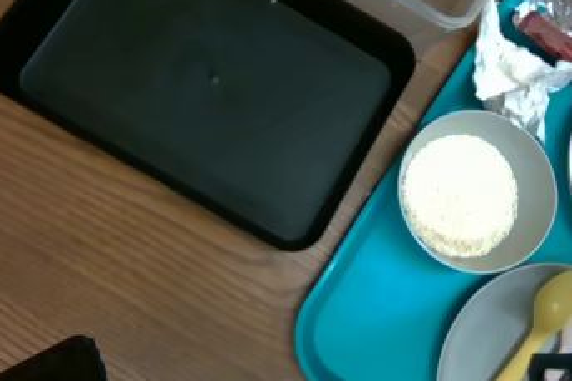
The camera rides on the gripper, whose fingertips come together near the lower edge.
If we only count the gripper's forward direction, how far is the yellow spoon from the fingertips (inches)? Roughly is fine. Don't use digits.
ten inches
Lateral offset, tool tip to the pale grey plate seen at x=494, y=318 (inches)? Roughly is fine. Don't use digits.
right four inches
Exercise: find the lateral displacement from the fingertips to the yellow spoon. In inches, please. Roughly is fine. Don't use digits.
right six inches
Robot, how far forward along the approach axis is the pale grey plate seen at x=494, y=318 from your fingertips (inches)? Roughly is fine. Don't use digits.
ten inches
